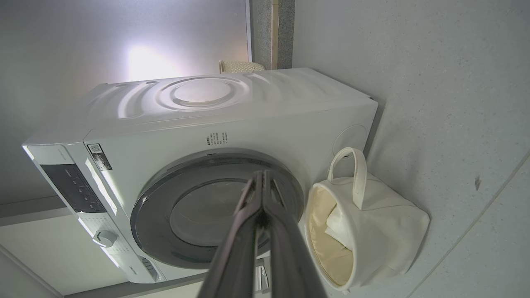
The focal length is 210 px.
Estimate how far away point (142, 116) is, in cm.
47.2
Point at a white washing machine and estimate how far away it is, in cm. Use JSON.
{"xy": [148, 155], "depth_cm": 45.0}
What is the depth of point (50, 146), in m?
0.39
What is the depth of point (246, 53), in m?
1.30
